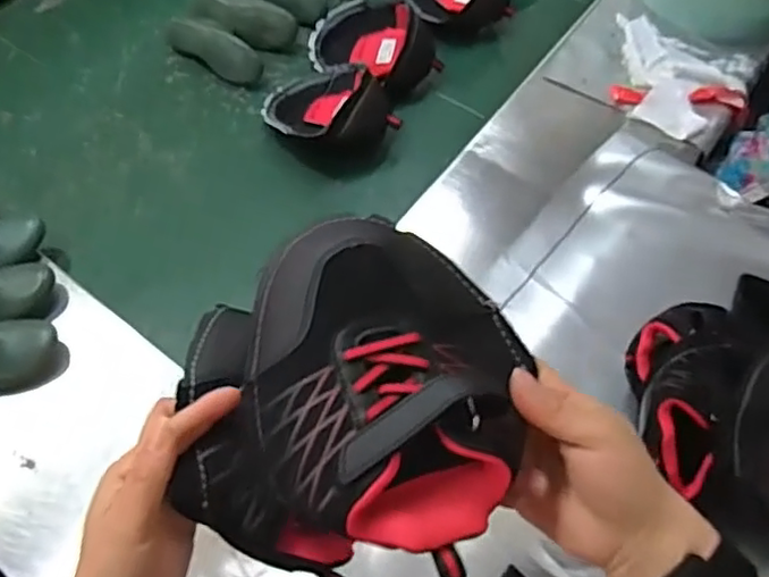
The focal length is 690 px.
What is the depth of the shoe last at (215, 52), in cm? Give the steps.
Edge pixels: (170, 21), (261, 78)
Real size ≈ 15.5 cm
Size in pixels = √((261 − 170)² + (78 − 21)²) = 107 px
Distance = focal length × real size / size in pixels = 690 × 15.5 / 107 = 100.0 cm
